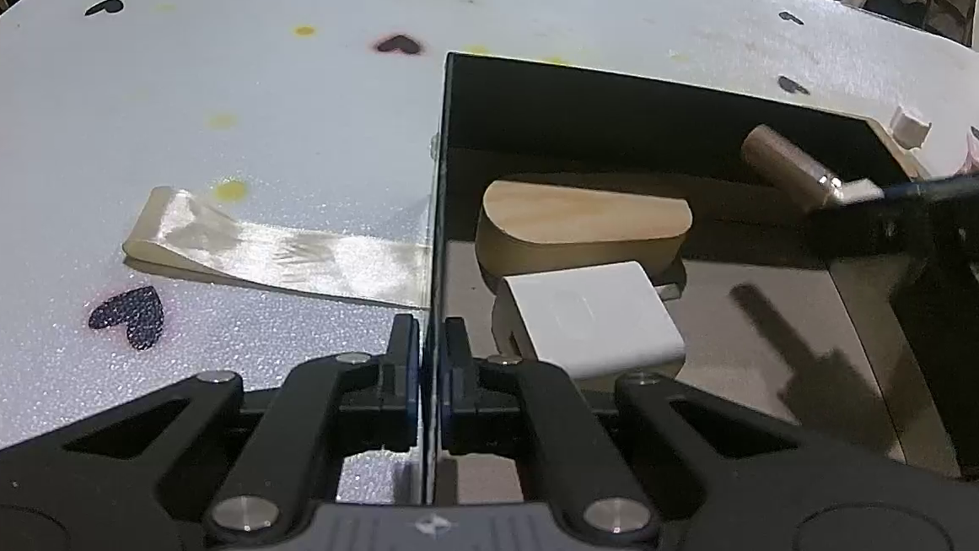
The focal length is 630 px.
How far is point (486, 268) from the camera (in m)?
0.24
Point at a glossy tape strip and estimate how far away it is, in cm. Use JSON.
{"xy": [273, 248], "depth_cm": 23.7}
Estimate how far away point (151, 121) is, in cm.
29.6
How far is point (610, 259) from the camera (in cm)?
22.9
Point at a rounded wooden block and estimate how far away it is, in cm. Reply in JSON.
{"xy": [581, 235], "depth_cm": 22.5}
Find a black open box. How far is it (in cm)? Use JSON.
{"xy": [658, 121], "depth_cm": 24.6}
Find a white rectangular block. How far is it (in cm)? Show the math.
Location: (589, 320)
Opposite edges: (496, 339), (672, 318)
Span in pixels = √((672 − 496)² + (339 − 318)²) = 177 px
True span ≈ 5.8 cm
Depth = focal length × true span / span in pixels = 630 × 5.8 / 177 = 20.6 cm
